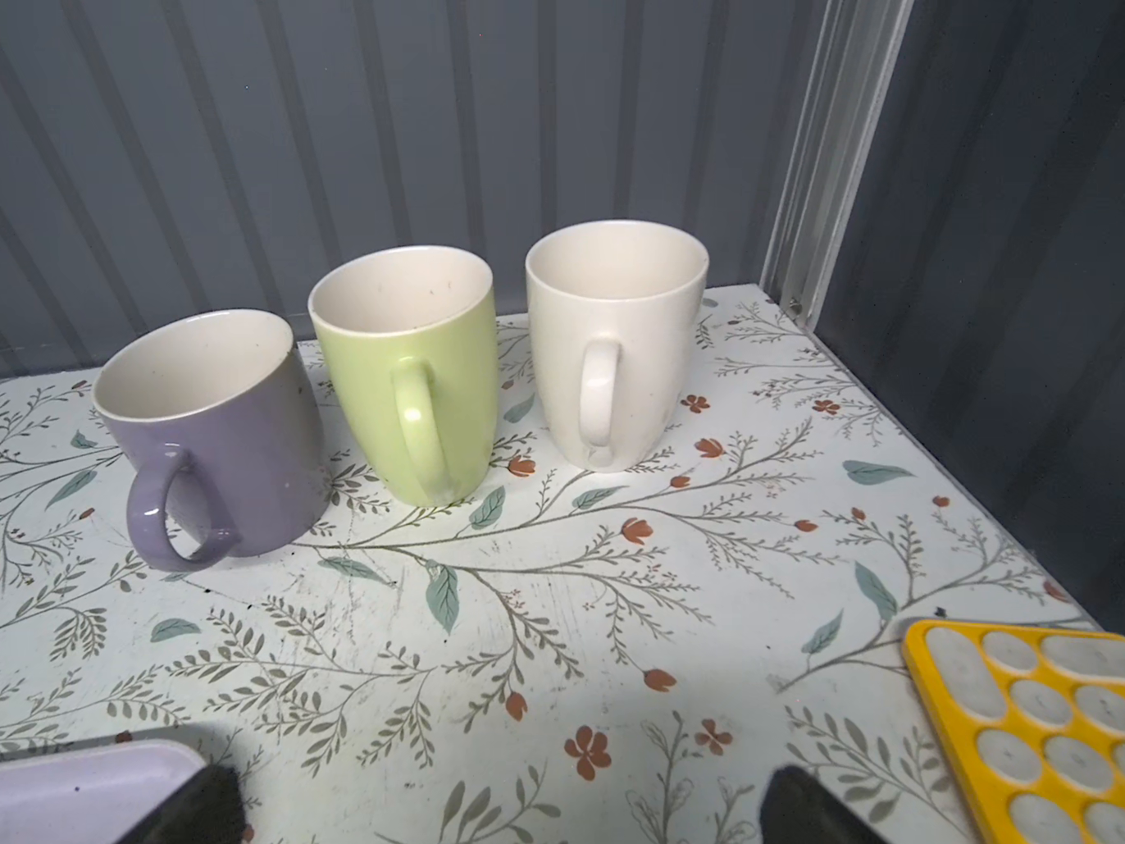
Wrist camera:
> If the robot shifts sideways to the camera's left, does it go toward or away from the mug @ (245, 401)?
toward
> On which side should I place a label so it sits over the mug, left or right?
left
